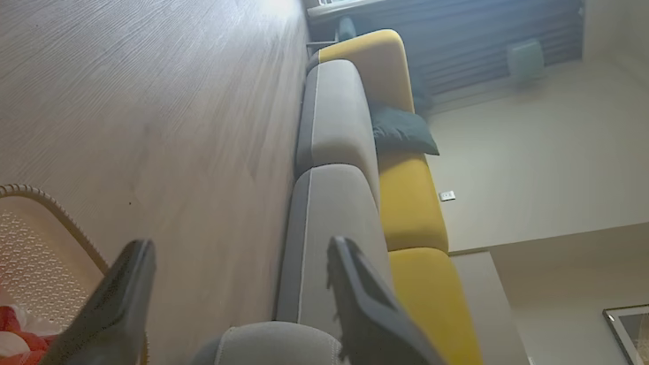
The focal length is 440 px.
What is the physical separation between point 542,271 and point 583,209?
40.3 cm

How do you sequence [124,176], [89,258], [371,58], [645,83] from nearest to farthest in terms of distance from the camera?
1. [89,258]
2. [124,176]
3. [371,58]
4. [645,83]

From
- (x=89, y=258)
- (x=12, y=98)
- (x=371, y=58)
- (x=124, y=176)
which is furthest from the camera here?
(x=371, y=58)

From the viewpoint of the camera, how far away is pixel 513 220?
8.645 ft

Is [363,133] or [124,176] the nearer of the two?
[124,176]

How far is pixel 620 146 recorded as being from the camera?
2895 millimetres

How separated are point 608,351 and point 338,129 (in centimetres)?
161.8

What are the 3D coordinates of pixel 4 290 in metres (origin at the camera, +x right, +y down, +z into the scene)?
(-0.383, 0.130, 0.458)

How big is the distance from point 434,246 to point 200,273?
1.554 m

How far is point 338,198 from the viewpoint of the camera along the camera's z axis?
68.34 inches

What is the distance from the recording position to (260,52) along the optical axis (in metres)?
1.921

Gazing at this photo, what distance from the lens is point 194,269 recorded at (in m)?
0.968

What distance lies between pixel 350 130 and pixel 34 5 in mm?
1609

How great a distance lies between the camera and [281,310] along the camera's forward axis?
1384 millimetres

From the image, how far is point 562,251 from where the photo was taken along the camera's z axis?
2.510m

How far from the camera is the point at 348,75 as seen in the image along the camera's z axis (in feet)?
8.772

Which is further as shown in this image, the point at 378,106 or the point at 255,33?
the point at 378,106

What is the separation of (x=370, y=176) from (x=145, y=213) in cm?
137.9

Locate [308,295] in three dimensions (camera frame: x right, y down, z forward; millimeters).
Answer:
(-56, 361, 1369)

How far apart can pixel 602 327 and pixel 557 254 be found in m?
0.421

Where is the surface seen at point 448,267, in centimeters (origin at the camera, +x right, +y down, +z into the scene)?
(57.1, 40.3, 213.5)

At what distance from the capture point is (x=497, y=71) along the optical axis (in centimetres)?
383.4

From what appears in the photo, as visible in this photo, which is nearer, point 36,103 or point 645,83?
point 36,103
